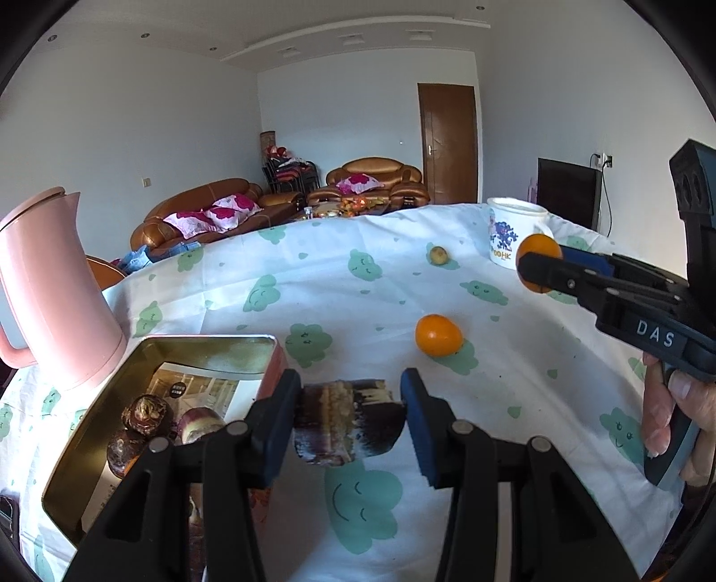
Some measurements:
[request] Depth reading at pixel column 283, row 384?
[reply] 10.4 centimeters
[request] Nearer to camera: pixel column 349, row 169, or pixel column 505, row 448?
[reply] pixel column 505, row 448
[request] Please estimate how far pixel column 505, row 448 lies from pixel column 349, row 169.
[reply] 403.5 centimeters
[request] How far back from the lens is pixel column 439, row 286?
[reply] 33.0 centimeters
[request] How far off is pixel column 283, row 384 from pixel column 485, row 139?
[reply] 447.0 centimeters
[request] Measure pixel column 351, row 418 to pixel column 439, row 286, straight line.
[reply] 26.2 centimeters
[request] What's the z-distance of pixel column 351, row 418 from the camera?
[reply] 10.2 centimeters
[request] distance camera pixel column 485, row 139
[reply] 317.1 centimeters
